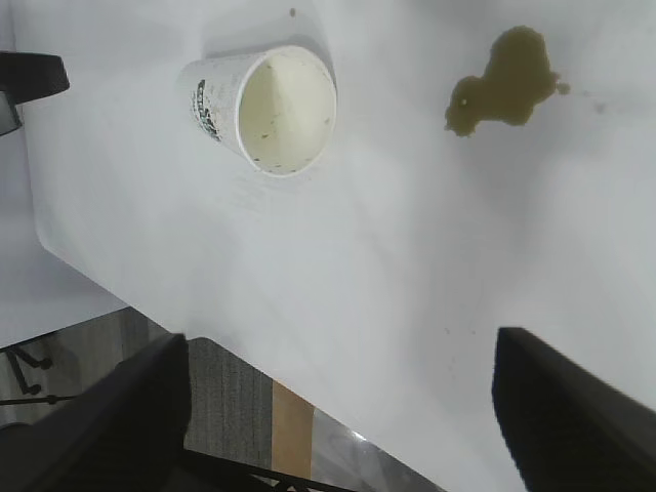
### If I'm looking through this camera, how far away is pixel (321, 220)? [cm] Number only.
41

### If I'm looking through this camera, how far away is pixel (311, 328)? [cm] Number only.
43

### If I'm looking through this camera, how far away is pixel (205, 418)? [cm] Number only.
209

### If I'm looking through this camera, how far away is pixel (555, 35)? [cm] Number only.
27

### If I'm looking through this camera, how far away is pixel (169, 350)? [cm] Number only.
11

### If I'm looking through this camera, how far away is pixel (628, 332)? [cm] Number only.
28

